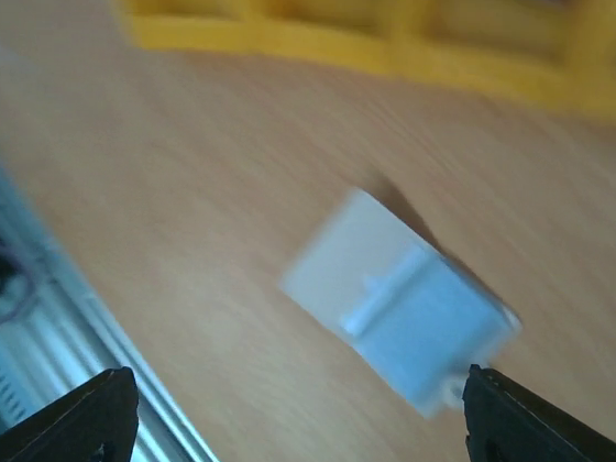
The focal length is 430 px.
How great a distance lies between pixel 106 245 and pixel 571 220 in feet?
1.33

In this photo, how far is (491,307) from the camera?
0.32m

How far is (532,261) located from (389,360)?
0.13 metres

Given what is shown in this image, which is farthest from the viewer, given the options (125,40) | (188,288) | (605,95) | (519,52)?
(125,40)

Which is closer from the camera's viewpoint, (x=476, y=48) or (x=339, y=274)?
(x=476, y=48)

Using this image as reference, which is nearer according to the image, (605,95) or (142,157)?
(605,95)

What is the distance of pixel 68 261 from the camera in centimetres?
43.6

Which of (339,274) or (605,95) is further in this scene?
(339,274)

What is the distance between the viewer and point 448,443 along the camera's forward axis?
33.0 centimetres

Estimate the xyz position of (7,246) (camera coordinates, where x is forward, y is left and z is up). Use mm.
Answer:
(457, 327, -17)

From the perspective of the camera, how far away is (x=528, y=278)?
0.32 metres

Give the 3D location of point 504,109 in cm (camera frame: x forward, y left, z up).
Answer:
(33.1, -14.9, 9.2)

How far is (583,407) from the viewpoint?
0.31 meters

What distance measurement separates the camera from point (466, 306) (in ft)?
1.06

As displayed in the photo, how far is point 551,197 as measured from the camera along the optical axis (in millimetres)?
320

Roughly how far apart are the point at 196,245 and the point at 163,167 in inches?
3.27

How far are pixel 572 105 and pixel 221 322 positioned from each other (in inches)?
12.51

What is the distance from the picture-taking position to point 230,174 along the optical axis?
1.280 feet

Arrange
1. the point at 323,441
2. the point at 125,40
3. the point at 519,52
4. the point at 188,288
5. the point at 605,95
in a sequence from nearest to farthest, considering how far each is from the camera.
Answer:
the point at 605,95
the point at 519,52
the point at 323,441
the point at 188,288
the point at 125,40

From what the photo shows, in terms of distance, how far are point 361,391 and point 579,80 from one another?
269 millimetres

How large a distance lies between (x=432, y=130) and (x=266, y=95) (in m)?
0.15

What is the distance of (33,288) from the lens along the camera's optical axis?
17.51 inches

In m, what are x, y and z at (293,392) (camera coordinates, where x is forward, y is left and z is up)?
(0.365, 0.013, -0.137)
